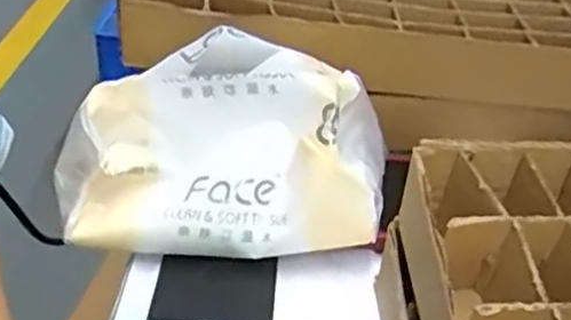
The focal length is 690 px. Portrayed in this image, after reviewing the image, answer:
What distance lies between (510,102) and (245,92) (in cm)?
19.5

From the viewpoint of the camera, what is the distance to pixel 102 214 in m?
0.36

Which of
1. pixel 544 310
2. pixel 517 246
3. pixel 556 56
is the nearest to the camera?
pixel 544 310

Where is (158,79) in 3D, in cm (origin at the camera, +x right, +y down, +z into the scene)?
(-6.6, -4.2, 35.9)

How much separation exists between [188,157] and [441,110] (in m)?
0.18

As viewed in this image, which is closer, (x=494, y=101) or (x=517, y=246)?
(x=517, y=246)

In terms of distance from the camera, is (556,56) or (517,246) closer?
(517,246)

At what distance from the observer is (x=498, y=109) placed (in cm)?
45.3

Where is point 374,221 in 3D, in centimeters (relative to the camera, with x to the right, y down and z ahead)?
(4.5, 3.1, 35.2)

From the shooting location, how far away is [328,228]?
339mm

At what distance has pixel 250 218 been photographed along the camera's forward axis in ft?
1.16

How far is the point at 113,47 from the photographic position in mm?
1528

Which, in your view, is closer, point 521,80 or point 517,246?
point 517,246

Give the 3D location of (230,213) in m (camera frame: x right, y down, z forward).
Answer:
(-0.027, 0.026, 0.348)

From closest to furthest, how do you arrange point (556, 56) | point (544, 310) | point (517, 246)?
point (544, 310) → point (517, 246) → point (556, 56)

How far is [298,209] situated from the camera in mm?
346

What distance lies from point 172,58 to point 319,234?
12.1cm

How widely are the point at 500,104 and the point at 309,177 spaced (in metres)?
0.18

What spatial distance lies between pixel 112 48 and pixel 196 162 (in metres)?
1.24

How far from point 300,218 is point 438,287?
0.357ft

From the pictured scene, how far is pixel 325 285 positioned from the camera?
1.201 ft

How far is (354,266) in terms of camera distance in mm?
379

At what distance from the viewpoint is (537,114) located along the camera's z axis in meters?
0.45
